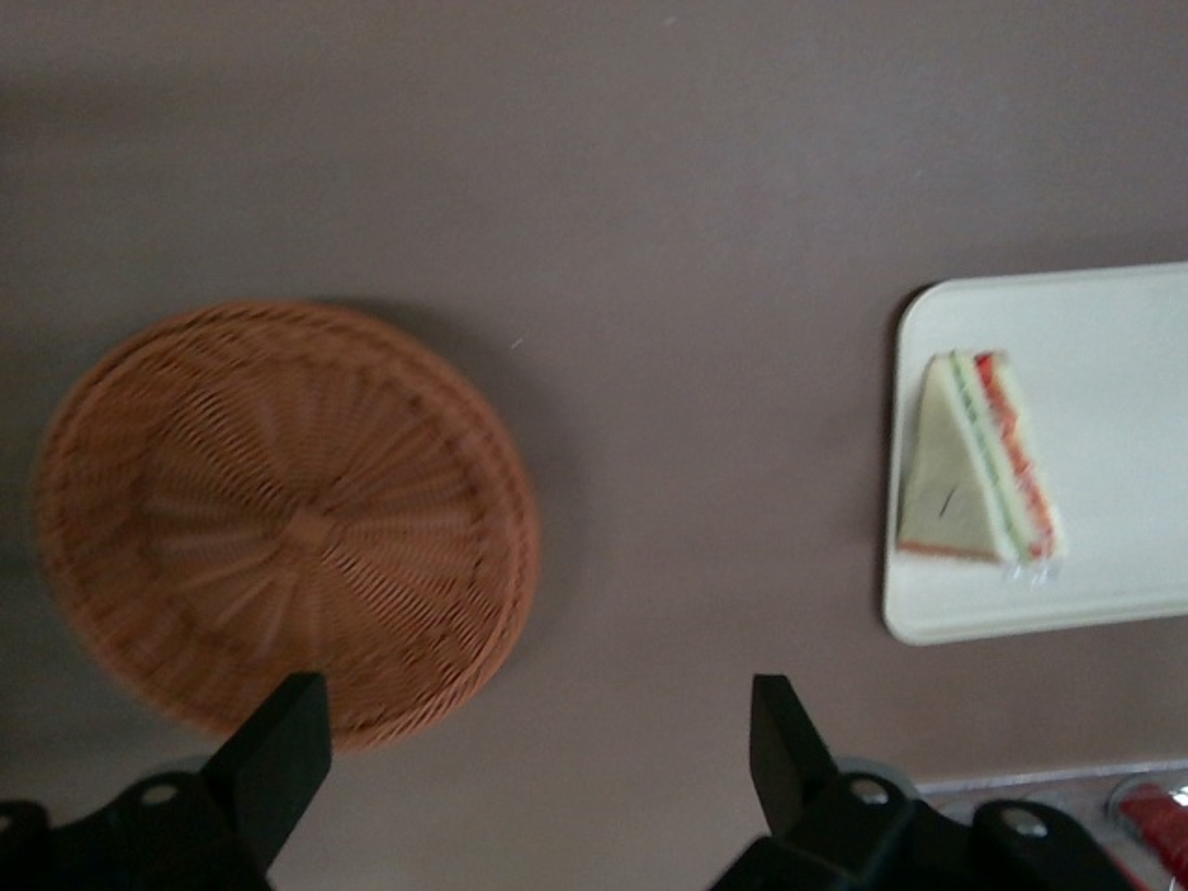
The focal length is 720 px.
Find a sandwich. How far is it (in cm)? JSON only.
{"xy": [975, 466], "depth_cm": 43.5}
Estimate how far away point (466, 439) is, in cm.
42.8
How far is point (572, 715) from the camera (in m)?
0.54
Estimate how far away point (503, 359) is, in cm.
45.7
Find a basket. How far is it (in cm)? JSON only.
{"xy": [279, 522], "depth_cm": 46.4}
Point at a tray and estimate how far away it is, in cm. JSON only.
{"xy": [1114, 372], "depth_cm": 49.4}
